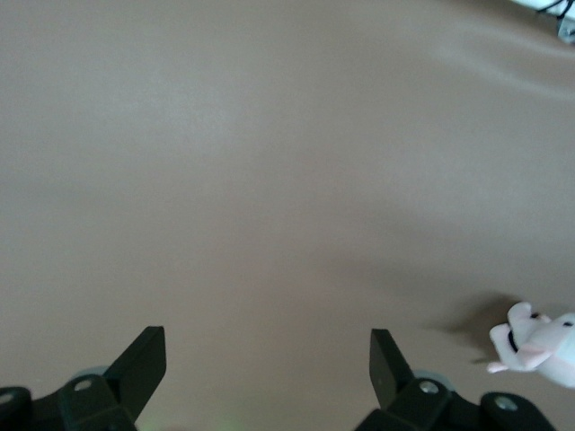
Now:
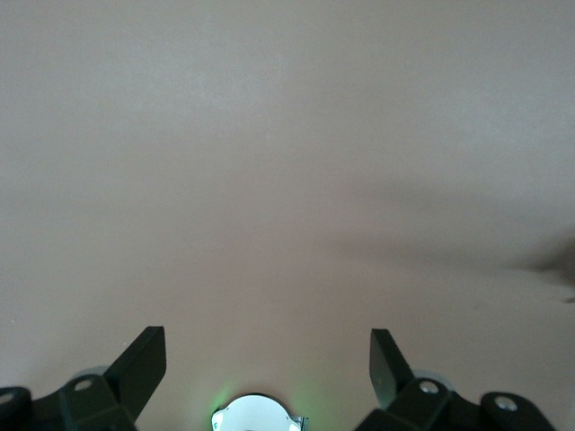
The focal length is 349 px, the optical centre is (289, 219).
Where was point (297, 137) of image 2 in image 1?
[235, 190]
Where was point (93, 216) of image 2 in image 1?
[23, 246]
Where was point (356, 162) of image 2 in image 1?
[289, 218]
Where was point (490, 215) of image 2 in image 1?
[409, 277]
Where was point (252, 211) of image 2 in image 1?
[187, 255]
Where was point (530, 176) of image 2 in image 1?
[445, 245]
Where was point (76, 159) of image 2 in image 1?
[11, 187]
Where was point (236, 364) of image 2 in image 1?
[158, 406]
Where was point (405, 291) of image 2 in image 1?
[328, 343]
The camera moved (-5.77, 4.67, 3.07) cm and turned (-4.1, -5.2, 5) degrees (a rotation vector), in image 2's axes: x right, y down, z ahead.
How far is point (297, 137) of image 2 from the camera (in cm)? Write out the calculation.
Match in image 1: (235, 190)
Lens distortion: small
With the camera's turn undone = (235, 190) rotated by (4.1, 5.2, -5) degrees = (263, 169)
Parallax in x = 263 - 297 = -34 px
Pixels from centre = 263 - 289 = -26 px
Depth = (focal length * move right - pixels from centre * move ahead) / parallax = (349 * (-5.77) - (-26) * 3.07) / (-34) = (-2013.73 - (-79.82)) / (-34) = -1933.91 / (-34) = 56.9 cm
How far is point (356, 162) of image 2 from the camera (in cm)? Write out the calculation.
Match in image 1: (289, 218)
Lens distortion: small
With the camera's turn undone = (289, 218) rotated by (4.1, 5.2, -5) degrees = (320, 192)
Parallax in x = 320 - 356 = -36 px
Pixels from centre = 320 - 289 = 31 px
Depth = (focal length * move right - pixels from centre * move ahead) / parallax = (349 * (-5.77) - 31 * 3.07) / (-36) = (-2013.73 - 95.17) / (-36) = -2108.9 / (-36) = 58.6 cm
